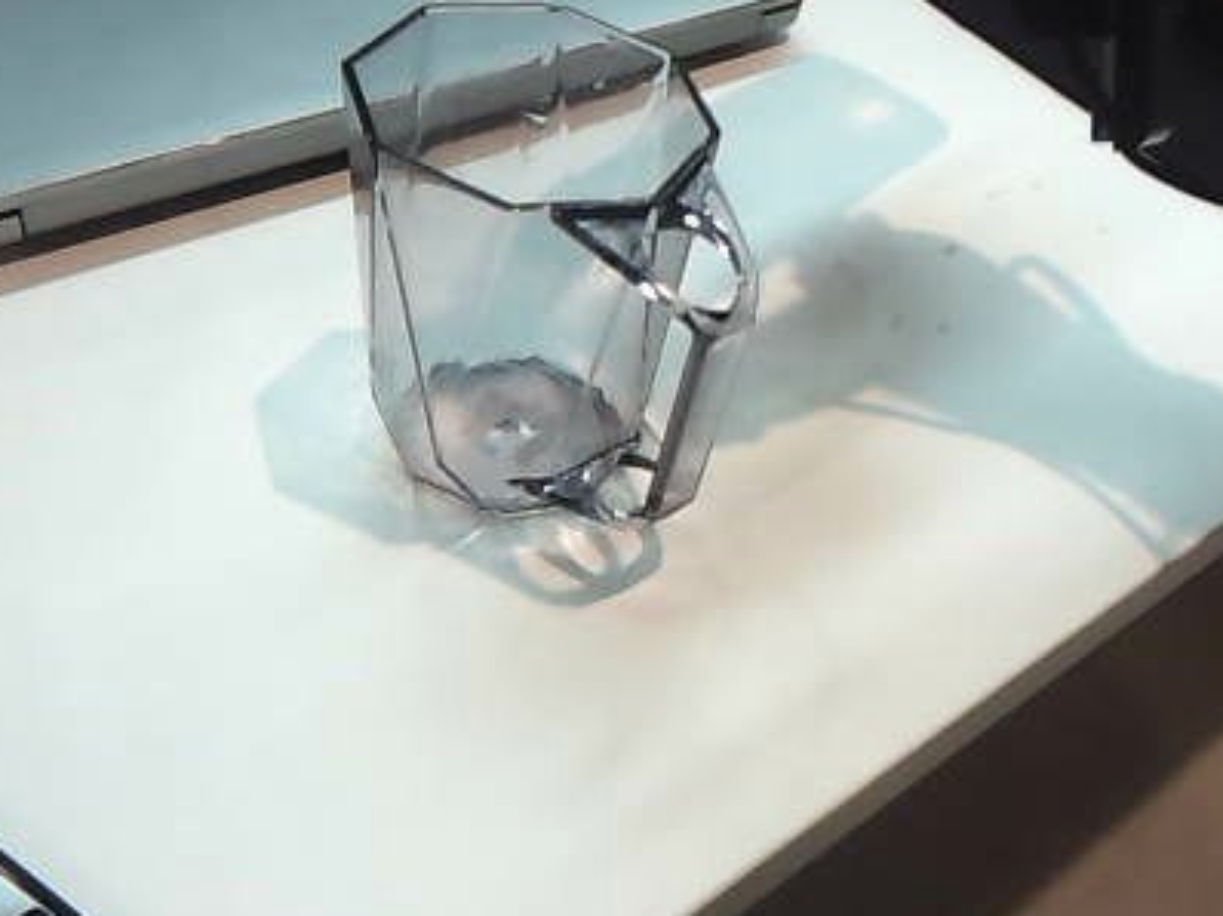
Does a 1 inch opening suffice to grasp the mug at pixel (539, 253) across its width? No
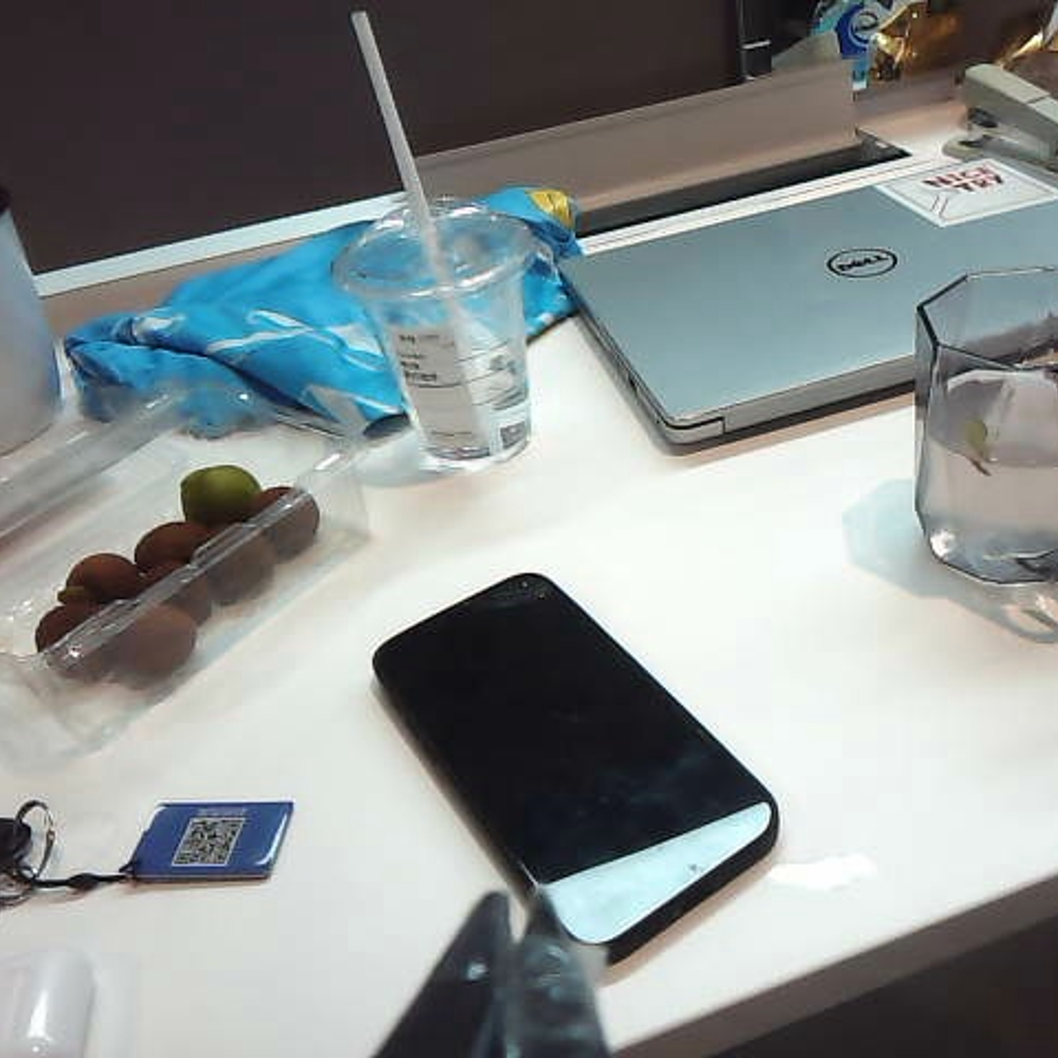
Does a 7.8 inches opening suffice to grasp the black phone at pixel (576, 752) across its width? Yes
